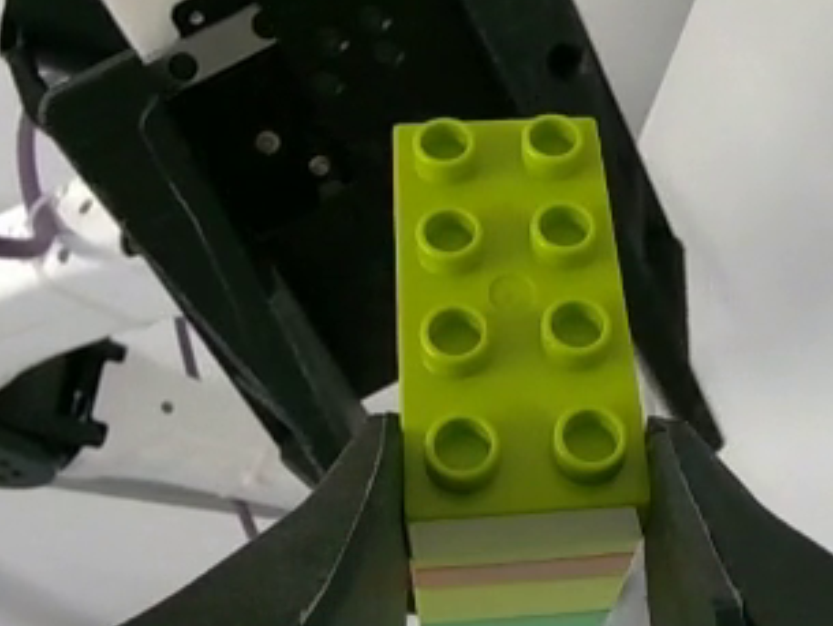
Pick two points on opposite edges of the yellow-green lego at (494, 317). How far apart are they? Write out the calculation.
Real span ~ 3.0 cm
Opposite edges: (401, 322), (624, 311)
Apparent span = sqrt((624 - 401)**2 + (322 - 311)**2) = 223 px
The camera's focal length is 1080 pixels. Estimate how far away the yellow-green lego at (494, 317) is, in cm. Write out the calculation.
Distance from the camera = focal length * real span / apparent span = 1080 * 3.0 / 223 = 14.5 cm
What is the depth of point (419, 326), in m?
0.144
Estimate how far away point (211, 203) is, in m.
0.215
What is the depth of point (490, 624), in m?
0.156
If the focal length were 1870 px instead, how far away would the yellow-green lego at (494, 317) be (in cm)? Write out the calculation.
Distance from the camera = focal length * real span / apparent span = 1870 * 3.0 / 223 = 25.2 cm
